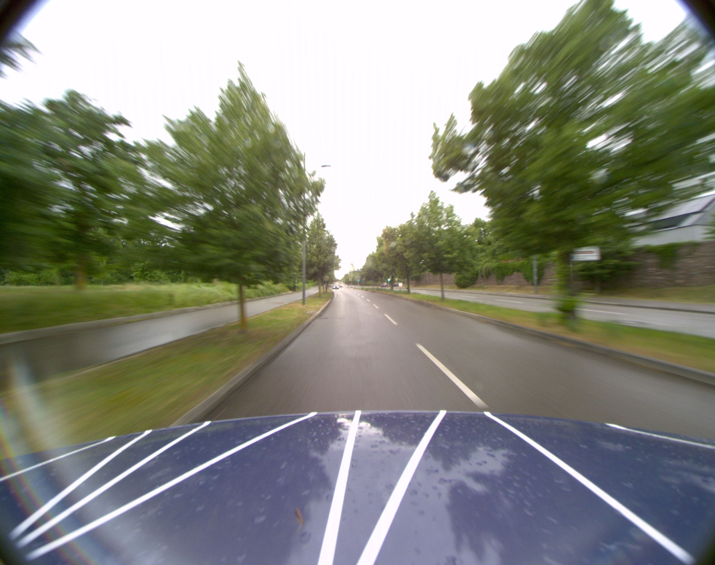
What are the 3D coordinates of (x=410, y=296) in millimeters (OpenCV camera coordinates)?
(4638, 1002, 22649)

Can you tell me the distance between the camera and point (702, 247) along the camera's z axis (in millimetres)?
15045

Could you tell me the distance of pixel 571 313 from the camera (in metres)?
7.06

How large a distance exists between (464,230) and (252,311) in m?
14.0

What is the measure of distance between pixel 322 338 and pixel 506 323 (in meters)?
6.19

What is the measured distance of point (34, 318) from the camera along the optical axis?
23.3ft

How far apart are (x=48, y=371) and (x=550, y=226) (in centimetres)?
1092

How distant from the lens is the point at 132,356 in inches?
214

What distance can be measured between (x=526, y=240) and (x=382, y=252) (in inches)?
883

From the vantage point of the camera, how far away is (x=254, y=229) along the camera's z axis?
5480 millimetres

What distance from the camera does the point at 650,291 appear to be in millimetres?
16934

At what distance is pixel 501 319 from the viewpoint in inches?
365

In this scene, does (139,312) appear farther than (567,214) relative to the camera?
Yes

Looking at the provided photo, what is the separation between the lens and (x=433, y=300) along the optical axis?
17.3 metres

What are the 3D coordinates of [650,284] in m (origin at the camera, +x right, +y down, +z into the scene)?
(20.09, -0.04, 17.28)

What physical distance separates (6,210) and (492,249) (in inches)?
1659

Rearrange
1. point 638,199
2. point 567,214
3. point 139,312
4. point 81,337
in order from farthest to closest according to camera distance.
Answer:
1. point 139,312
2. point 81,337
3. point 567,214
4. point 638,199

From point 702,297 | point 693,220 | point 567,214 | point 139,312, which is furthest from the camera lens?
point 693,220

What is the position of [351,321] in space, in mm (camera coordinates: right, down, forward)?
(-322, 1593, 10941)

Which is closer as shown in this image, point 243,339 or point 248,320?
point 243,339

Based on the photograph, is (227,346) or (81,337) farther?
(81,337)

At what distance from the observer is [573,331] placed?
631 cm

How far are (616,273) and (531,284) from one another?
892cm
